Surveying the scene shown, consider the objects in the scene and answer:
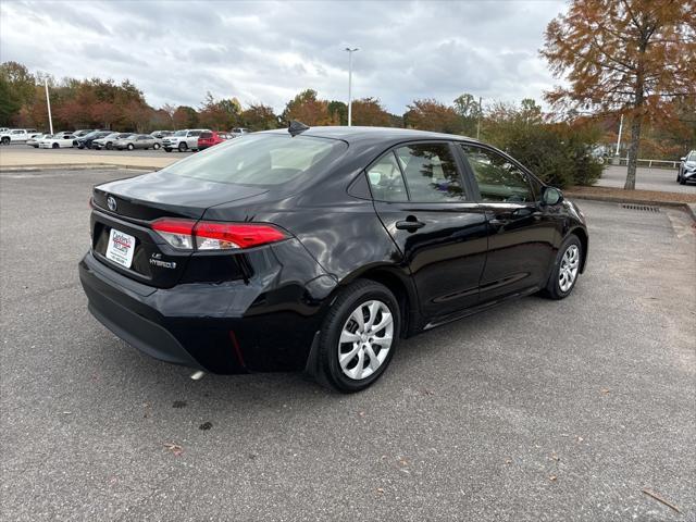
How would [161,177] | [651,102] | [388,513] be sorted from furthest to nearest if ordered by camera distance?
[651,102]
[161,177]
[388,513]

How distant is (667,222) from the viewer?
1078 centimetres

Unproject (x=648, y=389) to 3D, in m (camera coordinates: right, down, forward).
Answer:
(1.95, 0.84, 3.37)

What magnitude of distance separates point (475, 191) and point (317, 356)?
1793 millimetres

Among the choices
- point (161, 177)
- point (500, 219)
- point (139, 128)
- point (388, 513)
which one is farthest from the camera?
point (139, 128)

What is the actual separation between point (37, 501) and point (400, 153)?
269 cm

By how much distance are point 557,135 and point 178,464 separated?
15.7 meters

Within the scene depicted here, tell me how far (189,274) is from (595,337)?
3282 millimetres

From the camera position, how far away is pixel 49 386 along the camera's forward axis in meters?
3.11

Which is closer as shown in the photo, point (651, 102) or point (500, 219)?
point (500, 219)

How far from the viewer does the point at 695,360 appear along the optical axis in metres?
3.87

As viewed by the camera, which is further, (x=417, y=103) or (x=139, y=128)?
(x=139, y=128)

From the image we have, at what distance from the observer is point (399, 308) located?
337 centimetres

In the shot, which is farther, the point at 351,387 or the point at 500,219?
the point at 500,219

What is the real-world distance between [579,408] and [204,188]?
255 cm

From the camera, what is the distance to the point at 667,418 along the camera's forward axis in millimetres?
3037

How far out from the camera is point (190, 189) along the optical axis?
116 inches

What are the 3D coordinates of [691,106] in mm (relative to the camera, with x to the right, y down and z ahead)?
(9183, -4148, 13898)

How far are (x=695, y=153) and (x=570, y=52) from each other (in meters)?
12.1

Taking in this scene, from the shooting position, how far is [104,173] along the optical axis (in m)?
18.3

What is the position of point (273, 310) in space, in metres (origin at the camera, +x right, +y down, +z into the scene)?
(-0.38, 0.25, 2.66)

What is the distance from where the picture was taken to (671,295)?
216 inches

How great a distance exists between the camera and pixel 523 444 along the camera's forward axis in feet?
8.93
